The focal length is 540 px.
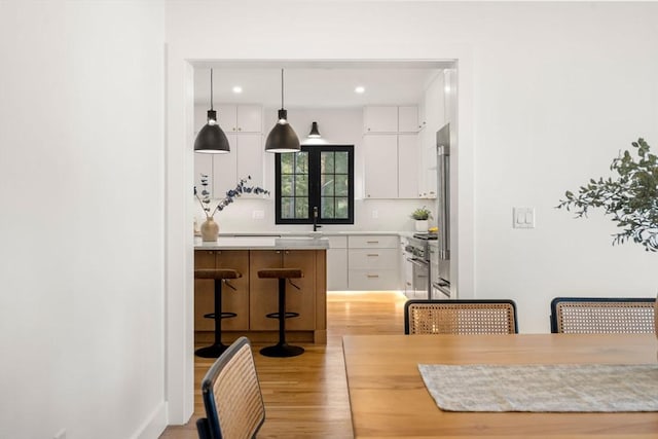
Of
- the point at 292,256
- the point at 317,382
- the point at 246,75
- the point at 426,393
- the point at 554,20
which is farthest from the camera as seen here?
the point at 246,75

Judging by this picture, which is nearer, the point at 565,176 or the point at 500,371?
the point at 500,371

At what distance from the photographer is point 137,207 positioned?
252 centimetres

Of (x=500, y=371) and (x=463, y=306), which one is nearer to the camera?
(x=500, y=371)

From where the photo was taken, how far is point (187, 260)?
2.98 metres

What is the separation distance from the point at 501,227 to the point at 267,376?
1.96 m

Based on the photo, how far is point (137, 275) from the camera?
2.52 meters

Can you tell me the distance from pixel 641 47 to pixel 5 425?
334 cm

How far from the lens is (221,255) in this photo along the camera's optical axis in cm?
480

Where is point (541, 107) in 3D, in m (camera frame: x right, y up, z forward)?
(1.16, 0.61, 2.95)

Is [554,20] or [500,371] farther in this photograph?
[554,20]

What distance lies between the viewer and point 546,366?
1.48 metres

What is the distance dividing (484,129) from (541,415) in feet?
6.76

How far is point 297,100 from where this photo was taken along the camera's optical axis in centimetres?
732

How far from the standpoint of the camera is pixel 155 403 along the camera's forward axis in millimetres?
2799

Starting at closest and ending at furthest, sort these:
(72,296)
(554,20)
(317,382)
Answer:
(72,296) < (554,20) < (317,382)

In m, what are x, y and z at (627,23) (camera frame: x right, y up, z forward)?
(1.63, 1.07, 2.96)

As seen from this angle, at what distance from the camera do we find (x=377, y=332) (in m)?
5.21

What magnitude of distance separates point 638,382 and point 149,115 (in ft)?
7.68

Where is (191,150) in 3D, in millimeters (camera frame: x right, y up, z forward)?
(-769, 386, 3027)

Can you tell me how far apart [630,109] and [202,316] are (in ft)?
11.9

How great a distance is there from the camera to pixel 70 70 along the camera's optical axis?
6.05 ft

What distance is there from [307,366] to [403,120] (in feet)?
14.5
